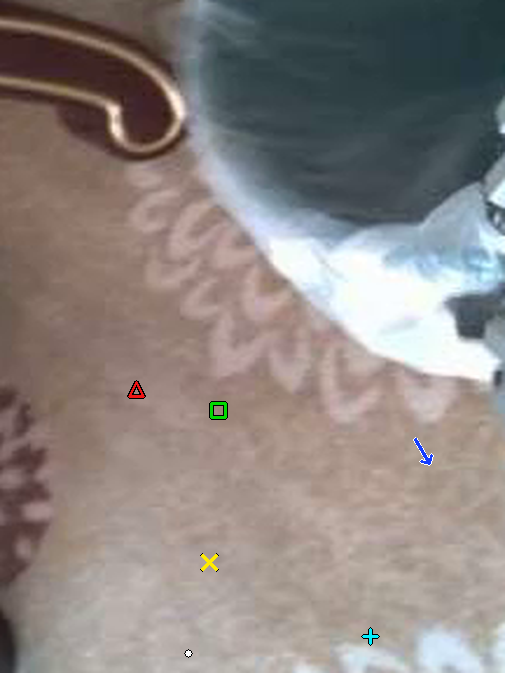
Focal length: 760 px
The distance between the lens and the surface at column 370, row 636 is 55.1 cm.
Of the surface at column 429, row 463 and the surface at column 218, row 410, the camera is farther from the surface at column 218, row 410.
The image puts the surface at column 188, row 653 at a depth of 64.5 cm.
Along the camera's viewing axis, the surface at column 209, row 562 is 63.8 cm out.
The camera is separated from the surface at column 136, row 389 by 71.2 cm.
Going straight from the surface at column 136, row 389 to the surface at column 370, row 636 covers 27.2 cm.
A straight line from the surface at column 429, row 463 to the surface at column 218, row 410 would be 16.4 cm long.
